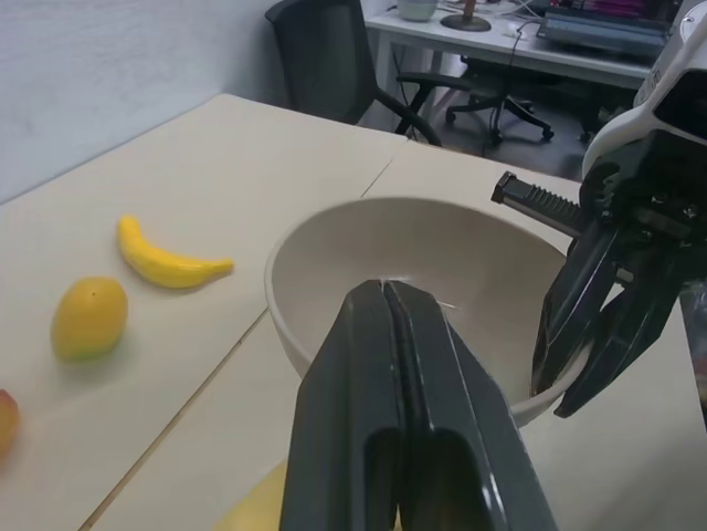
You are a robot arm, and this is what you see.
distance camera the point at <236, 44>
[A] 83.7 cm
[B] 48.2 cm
A
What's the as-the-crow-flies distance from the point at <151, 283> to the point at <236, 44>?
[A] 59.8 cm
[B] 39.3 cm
A
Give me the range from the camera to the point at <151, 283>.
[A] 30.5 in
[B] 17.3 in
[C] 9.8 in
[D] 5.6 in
B
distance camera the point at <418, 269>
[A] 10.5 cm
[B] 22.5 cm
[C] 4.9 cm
B
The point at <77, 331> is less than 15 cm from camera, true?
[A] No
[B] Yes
A
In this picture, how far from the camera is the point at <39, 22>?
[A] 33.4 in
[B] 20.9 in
B
